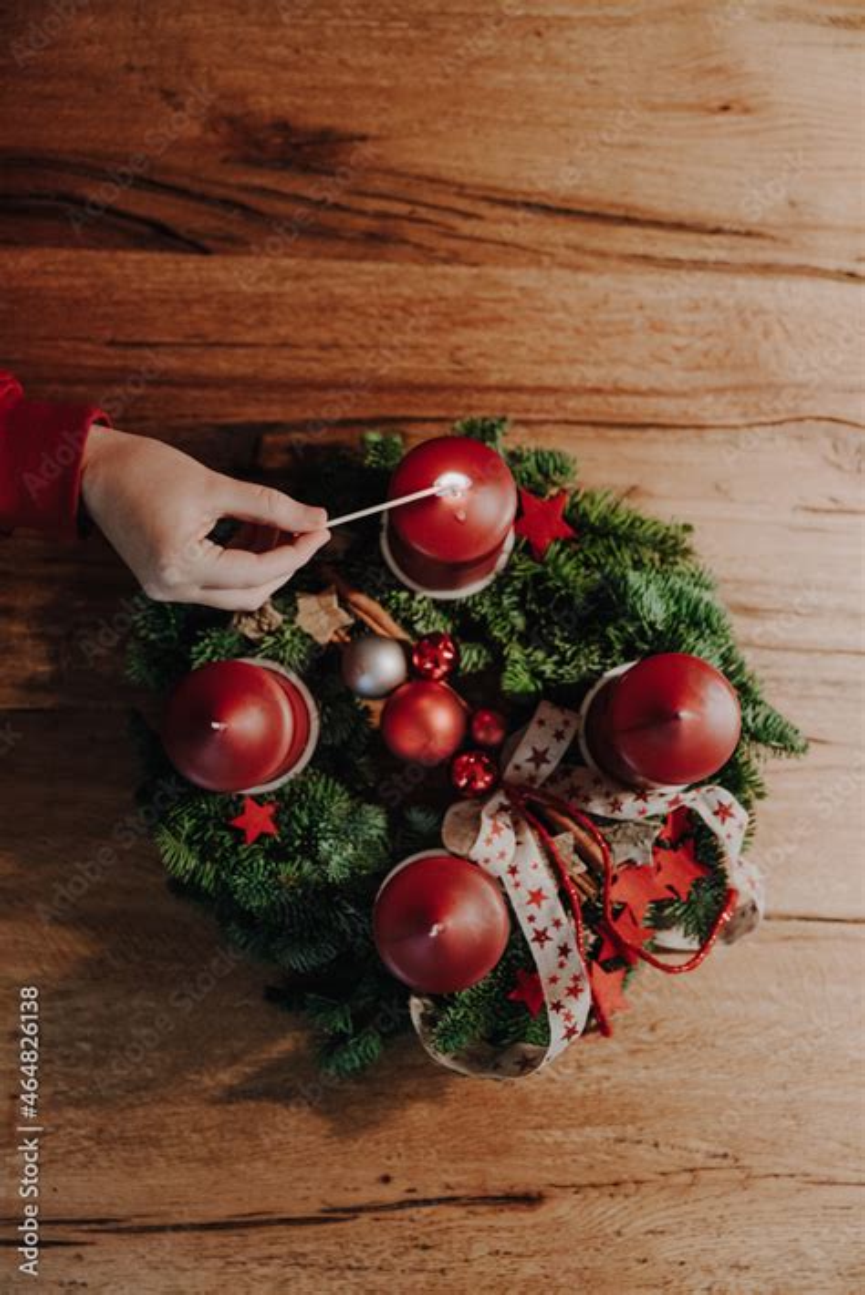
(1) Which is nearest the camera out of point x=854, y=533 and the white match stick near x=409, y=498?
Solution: The white match stick near x=409, y=498
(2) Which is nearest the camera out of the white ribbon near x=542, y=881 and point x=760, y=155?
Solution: The white ribbon near x=542, y=881
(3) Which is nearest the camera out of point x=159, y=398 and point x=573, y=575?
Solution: Point x=573, y=575
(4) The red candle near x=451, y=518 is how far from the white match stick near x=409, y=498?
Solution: 0.9 inches
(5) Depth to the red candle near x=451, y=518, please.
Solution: 22.5 inches
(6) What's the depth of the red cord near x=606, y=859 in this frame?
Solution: 23.3 inches
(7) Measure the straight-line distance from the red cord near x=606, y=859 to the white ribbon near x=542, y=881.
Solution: 1.2 inches
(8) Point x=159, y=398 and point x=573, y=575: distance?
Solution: 10.4 inches
